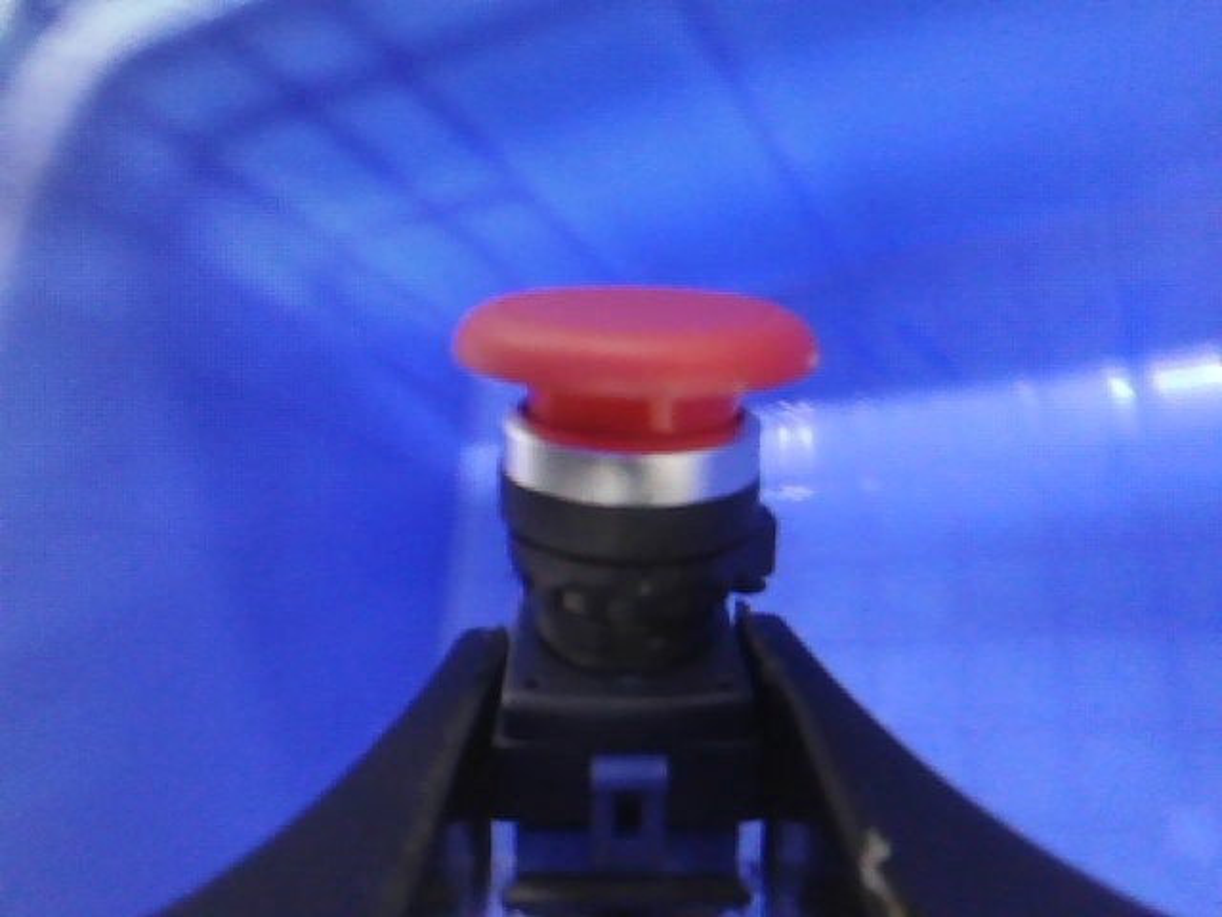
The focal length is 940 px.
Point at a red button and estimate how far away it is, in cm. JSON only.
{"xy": [625, 367], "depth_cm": 8.4}
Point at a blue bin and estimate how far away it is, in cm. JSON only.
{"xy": [260, 205], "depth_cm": 24.7}
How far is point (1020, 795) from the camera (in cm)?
21.9
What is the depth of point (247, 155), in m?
0.236
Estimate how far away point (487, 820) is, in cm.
7.4
